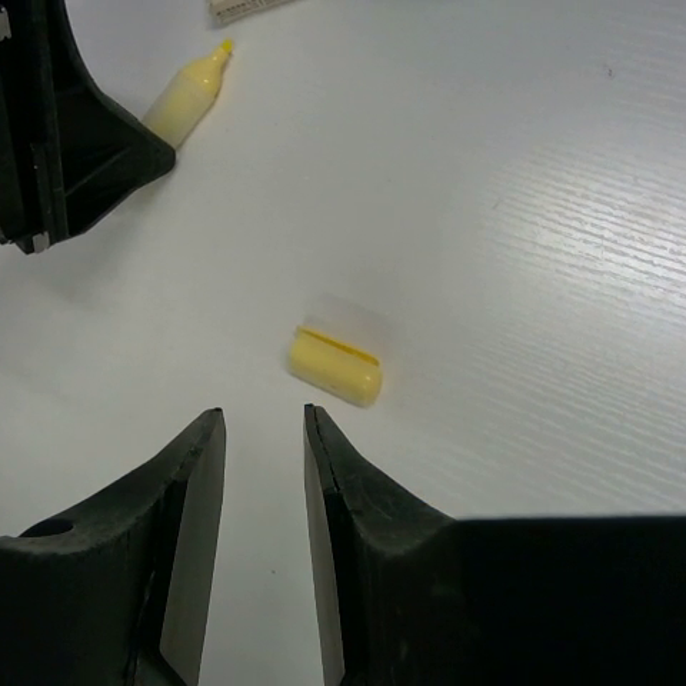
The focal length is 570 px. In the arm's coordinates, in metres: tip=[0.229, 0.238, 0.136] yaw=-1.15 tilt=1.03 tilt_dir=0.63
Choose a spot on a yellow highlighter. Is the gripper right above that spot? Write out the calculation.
Yellow highlighter: pixel (332, 365)
Where the gripper would land: (355, 417)
Error right in the picture ≈ -0.005 m
Error up in the picture ≈ 0.022 m
Picture right, in the arm's axes = (cos(yaw), sin(yaw)) = (cos(-1.15), sin(-1.15)) = (0.408, -0.913)
Picture up, in the arm's axes = (-sin(yaw), cos(yaw)) = (0.913, 0.408)
Move = error right × picture right + error up × picture up = -0.005 × (0.408, -0.913) + 0.022 × (0.913, 0.408) = (0.018, 0.014) m
Goal = tip + move = (0.229, 0.238) + (0.018, 0.014) = (0.247, 0.252) m
Distance to move = √(0.018² + 0.014²) = 0.023 m
Lined up (within 0.02 m)? 0.023 ≥ 0.02, so no
